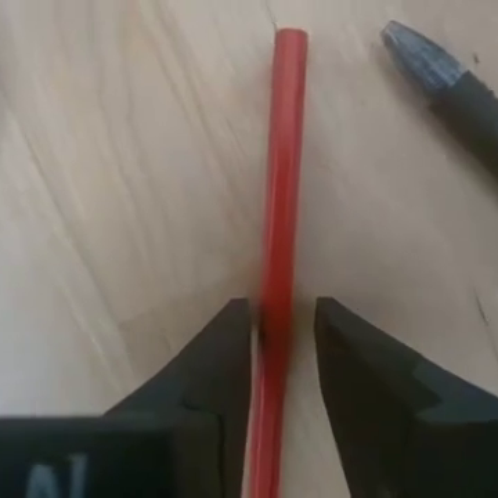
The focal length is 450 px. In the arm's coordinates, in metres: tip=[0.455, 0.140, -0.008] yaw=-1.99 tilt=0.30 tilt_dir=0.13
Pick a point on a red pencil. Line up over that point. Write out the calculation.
Red pencil: at (278, 277)
Going straight down, the gripper lands at: (289, 322)
Error right in the picture ~ -0.003 m
Error up in the picture ~ 0.012 m
Picture right, in the arm's axes = (cos(yaw), sin(yaw)) = (cos(-1.99), sin(-1.99)) = (-0.407, -0.913)
Picture up, in the arm's axes = (-sin(yaw), cos(yaw)) = (0.913, -0.407)
Move = error right * picture right + error up * picture up = -0.003 * (-0.407, -0.913) + 0.012 * (0.913, -0.407) = (0.012, -0.002) m
New position = tip + move = (0.455, 0.140) + (0.012, -0.002) = (0.467, 0.138) m
Length of the move = sqrt(0.012**2 + (-0.002)**2) = 0.012 m
Lined up already (within 0.02 m)? 0.012 < 0.02, so yes
